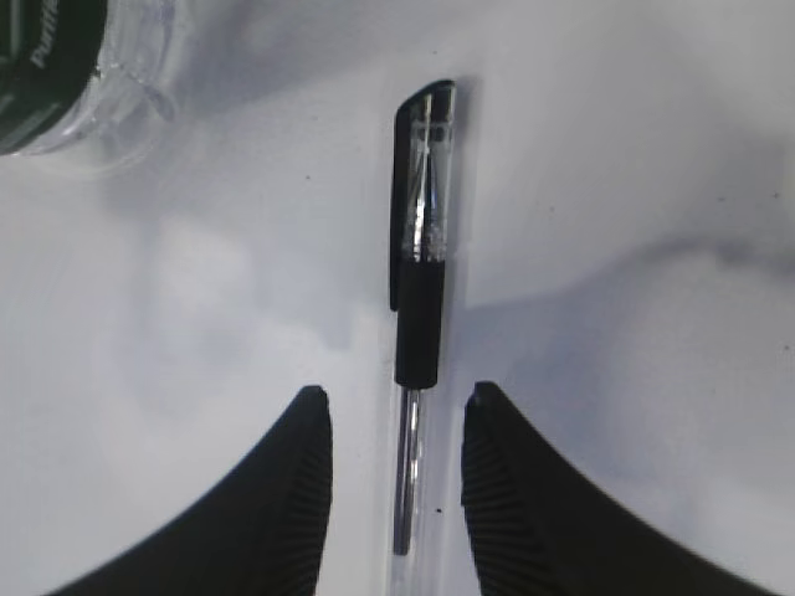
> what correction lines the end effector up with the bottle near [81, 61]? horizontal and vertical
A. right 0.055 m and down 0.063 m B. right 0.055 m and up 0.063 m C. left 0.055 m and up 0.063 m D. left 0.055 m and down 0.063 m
C
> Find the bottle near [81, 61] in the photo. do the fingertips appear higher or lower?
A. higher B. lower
B
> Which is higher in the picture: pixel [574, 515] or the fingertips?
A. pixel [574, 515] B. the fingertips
B
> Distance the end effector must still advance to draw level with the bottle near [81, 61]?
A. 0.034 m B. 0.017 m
B
